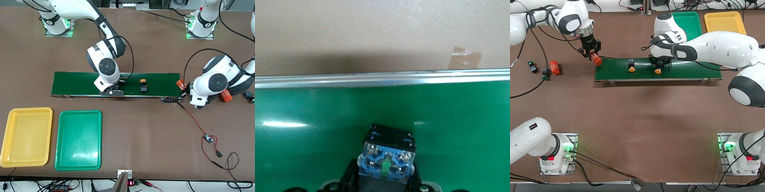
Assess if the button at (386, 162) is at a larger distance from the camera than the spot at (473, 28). no
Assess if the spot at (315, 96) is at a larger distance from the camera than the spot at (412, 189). yes
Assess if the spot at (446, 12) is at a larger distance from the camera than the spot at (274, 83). yes
